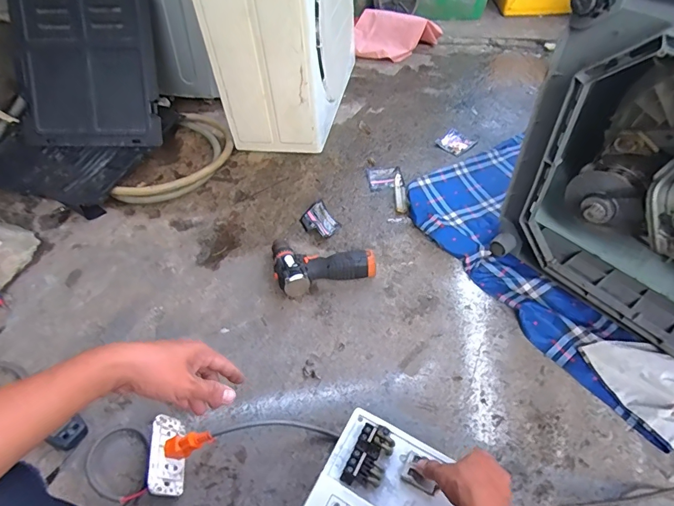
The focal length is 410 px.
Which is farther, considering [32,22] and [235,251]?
[32,22]

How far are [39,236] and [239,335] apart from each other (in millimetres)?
608

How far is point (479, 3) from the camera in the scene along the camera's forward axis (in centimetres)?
165.2

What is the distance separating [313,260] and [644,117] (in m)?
0.668

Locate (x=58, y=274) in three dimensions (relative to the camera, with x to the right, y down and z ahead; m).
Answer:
(-0.632, 0.049, 0.939)

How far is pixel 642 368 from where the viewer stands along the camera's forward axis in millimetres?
687

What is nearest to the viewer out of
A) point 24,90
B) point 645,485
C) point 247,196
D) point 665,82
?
point 645,485

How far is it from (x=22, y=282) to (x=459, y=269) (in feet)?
3.138

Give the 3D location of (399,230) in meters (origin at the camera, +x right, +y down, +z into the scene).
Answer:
(0.144, -0.051, 0.949)

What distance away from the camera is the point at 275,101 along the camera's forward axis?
105.9 cm

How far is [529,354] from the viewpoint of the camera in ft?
2.432

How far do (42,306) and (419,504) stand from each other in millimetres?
823

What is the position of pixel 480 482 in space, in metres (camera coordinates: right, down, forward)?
(0.148, 0.236, 0.426)

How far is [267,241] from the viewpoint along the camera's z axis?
961 mm

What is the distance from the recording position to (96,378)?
0.377 meters

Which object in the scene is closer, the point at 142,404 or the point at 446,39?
the point at 142,404

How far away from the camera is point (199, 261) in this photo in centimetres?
92.2

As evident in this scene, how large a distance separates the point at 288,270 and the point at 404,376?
290mm

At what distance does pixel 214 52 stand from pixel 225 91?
0.315 feet

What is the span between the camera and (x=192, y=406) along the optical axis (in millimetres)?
505

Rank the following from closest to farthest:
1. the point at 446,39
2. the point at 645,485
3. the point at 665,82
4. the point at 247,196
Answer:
the point at 645,485, the point at 665,82, the point at 247,196, the point at 446,39

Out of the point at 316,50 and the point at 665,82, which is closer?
the point at 665,82

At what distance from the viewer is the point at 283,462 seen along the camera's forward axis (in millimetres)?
650
